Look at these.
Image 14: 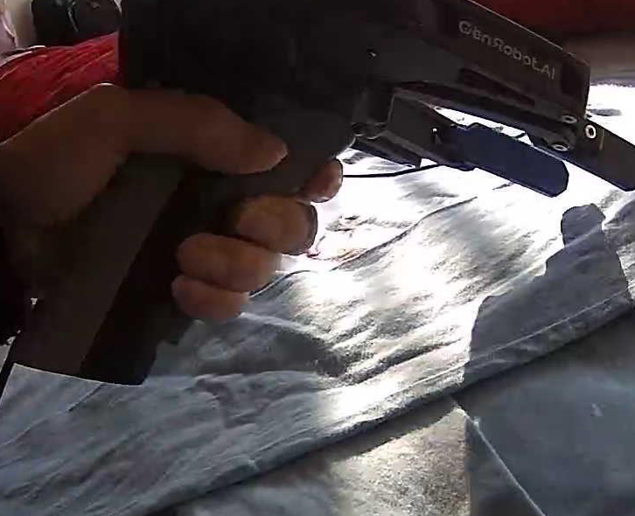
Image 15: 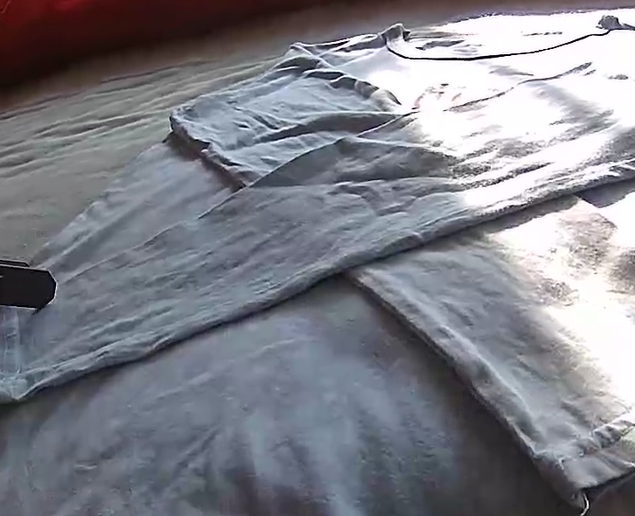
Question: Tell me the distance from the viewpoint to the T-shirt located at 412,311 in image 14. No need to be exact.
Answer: 25 centimeters

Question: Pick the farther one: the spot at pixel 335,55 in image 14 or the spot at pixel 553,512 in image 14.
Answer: The spot at pixel 335,55 in image 14

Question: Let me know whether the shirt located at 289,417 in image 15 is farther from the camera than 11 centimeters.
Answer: Yep

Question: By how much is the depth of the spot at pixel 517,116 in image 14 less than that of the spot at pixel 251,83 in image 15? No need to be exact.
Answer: 32 centimeters

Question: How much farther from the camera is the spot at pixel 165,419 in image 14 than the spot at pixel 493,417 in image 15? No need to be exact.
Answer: 7 centimeters

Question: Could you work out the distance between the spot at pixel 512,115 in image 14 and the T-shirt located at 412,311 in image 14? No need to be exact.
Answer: 9 centimeters

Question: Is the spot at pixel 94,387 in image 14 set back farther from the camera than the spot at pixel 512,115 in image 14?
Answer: Yep

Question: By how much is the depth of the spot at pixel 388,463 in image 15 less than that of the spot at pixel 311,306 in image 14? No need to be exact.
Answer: 11 centimeters

